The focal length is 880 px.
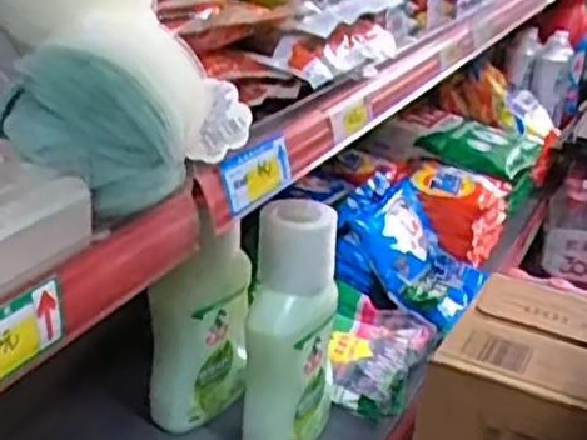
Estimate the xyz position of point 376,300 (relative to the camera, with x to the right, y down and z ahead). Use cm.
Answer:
(10.6, 10.4, 112.3)

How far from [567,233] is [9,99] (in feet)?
3.633

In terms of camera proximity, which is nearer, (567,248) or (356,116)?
(356,116)

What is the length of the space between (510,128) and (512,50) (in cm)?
30.4

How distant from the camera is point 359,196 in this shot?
3.959 ft

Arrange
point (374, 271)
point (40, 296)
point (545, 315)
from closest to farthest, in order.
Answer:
point (40, 296) → point (545, 315) → point (374, 271)

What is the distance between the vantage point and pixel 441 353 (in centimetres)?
81.9

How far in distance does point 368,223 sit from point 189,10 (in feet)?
1.894

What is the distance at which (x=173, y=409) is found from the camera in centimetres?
91.9

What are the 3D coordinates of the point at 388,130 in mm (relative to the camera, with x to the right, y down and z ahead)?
(161, -151, 1477)

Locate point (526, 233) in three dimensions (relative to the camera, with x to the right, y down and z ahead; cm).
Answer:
(35.6, 2.0, 132.9)

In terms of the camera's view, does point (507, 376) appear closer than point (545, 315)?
Yes

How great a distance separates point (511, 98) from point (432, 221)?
1.624ft

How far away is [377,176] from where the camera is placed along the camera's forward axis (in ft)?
4.284

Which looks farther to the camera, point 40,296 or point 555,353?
point 555,353

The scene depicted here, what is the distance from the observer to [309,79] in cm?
67.2

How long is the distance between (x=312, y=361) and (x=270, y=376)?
4.4 centimetres

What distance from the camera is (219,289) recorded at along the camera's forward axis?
3.053 feet

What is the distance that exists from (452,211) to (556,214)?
0.947 ft

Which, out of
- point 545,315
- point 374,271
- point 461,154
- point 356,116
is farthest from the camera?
point 461,154

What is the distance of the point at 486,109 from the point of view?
156.5 cm

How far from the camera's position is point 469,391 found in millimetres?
791

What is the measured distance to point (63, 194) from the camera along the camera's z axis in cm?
46.6
